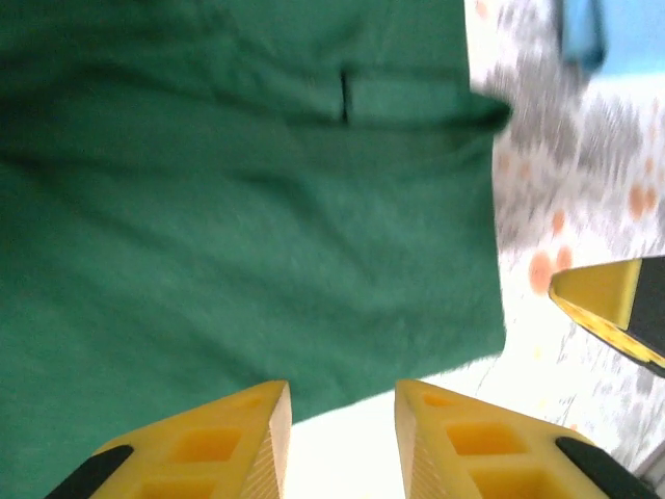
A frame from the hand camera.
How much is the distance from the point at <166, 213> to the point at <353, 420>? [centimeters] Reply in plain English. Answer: It comes to 15.5 cm.
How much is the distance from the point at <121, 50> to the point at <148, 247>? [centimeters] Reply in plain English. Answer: It comes to 8.2 cm.
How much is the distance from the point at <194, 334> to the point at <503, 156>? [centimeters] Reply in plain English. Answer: It comes to 26.4 cm.
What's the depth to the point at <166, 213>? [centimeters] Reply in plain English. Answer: 17.9 cm from the camera.
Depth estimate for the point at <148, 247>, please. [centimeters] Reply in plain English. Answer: It's about 17.5 cm away.
